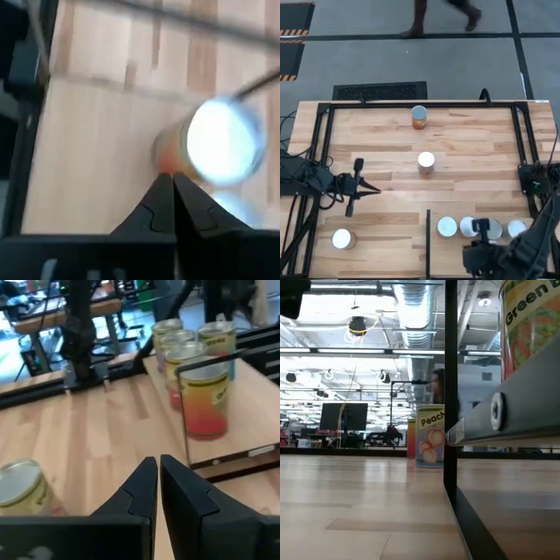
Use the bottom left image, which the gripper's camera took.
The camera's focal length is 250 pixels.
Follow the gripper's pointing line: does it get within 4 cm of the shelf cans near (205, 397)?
no
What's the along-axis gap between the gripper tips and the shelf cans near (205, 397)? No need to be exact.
Counting only the direction the gripper points, the shelf cans near (205, 397) is ahead of the jaw tips by 21 cm.
